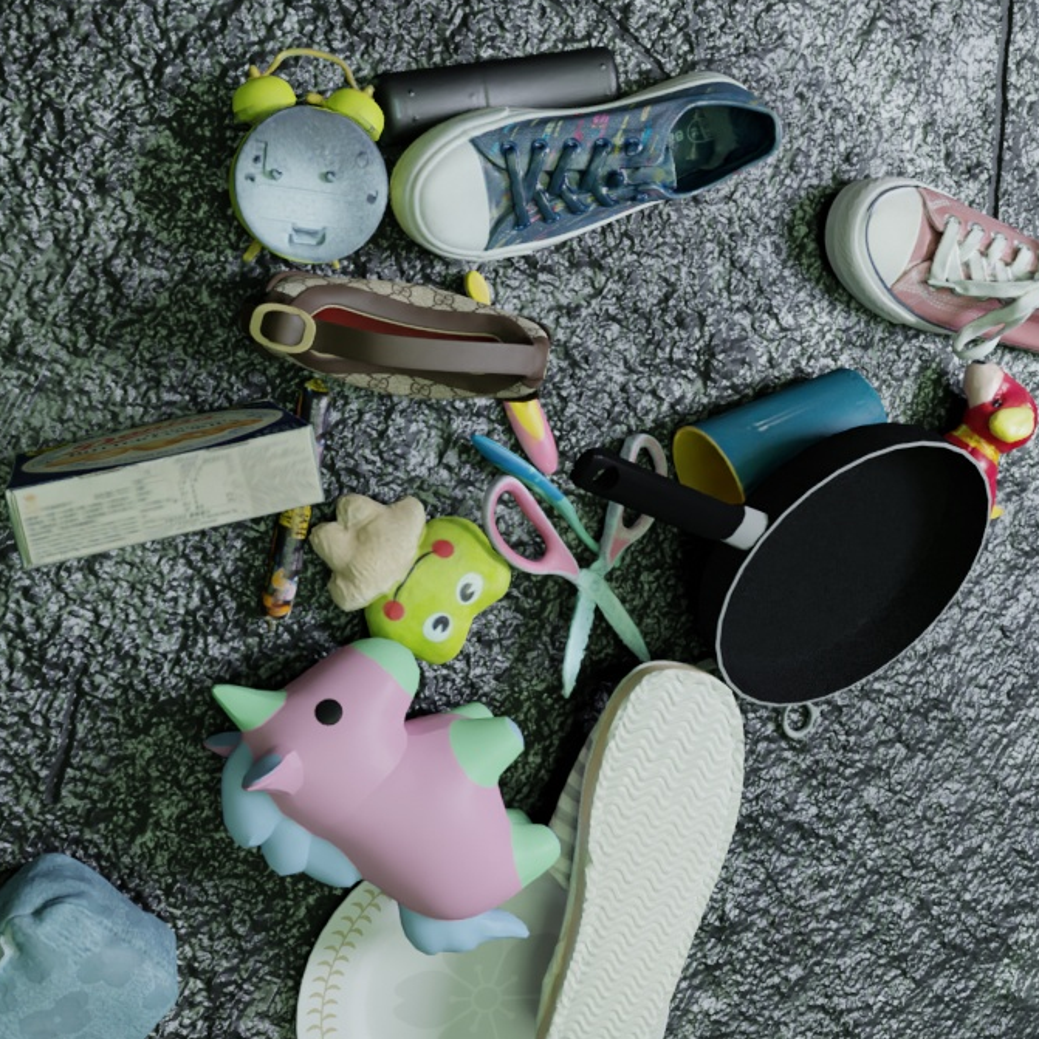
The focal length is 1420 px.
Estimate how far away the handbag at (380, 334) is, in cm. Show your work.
Edges: (247, 316), (548, 360)
Real size across the view ~ 16.3 cm
Size in the image = sqrt((548 - 247)**2 + (360 - 316)**2) = 304 px
Distance from the camera = focal length * real size / size in the image = 1420 * 16.3 / 304 = 76.1 cm
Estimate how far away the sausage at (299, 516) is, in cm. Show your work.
Edges: (320, 379), (275, 618)
Real size across the view ~ 14.1 cm
Size in the image = sqrt((320 - 275)**2 + (618 - 379)**2) = 243 px
Distance from the camera = focal length * real size / size in the image = 1420 * 14.1 / 243 = 82.4 cm
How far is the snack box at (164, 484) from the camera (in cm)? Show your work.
Edges: (10, 516), (317, 448)
Real size across the view ~ 16.2 cm
Size in the image = sqrt((317 - 10)**2 + (516 - 448)**2) = 314 px
Distance from the camera = focal length * real size / size in the image = 1420 * 16.2 / 314 = 73.3 cm
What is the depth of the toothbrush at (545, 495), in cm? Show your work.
Edges: (471, 435), (598, 544)
Real size across the view ~ 10.4 cm
Size in the image = sqrt((598 - 471)**2 + (544 - 435)**2) = 167 px
Distance from the camera = focal length * real size / size in the image = 1420 * 10.4 / 167 = 88.4 cm
